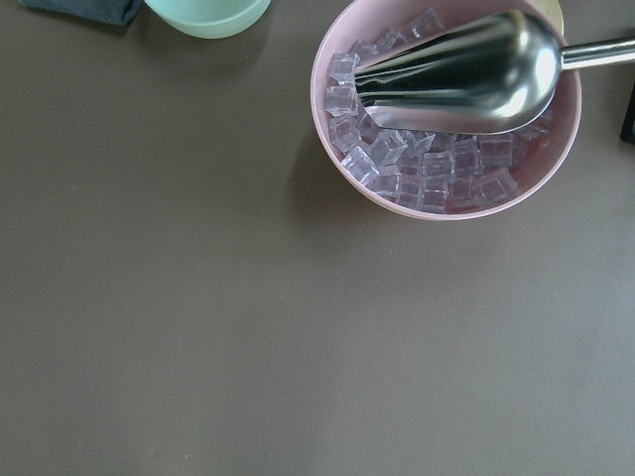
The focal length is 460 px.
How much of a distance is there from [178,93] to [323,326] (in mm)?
266

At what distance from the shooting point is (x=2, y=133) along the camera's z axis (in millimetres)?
449

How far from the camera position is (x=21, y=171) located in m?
0.44

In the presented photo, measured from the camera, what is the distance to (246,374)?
0.40 metres

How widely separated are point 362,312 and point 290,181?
13.8 centimetres

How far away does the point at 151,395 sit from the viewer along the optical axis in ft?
1.31

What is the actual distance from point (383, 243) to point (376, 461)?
185mm

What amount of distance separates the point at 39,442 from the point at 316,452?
24.0 cm

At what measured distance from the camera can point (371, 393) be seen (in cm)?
39.3

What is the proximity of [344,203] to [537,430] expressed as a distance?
253 millimetres

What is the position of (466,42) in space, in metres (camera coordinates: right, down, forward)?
(0.106, -0.140, 0.329)

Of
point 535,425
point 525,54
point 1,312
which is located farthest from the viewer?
point 1,312

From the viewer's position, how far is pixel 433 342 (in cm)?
39.9

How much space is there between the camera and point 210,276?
416mm

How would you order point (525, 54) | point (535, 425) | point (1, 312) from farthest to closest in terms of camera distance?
1. point (1, 312)
2. point (535, 425)
3. point (525, 54)

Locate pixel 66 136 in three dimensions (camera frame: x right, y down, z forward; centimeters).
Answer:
(-24.5, -9.8, 44.6)

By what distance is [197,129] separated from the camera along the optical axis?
1.450 feet

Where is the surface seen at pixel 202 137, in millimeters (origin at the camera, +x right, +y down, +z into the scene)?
(-111, -95, 440)

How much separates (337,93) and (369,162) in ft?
0.20

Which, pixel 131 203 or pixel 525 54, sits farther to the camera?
pixel 131 203

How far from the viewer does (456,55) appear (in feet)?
1.09

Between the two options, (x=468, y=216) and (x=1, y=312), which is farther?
(x=1, y=312)
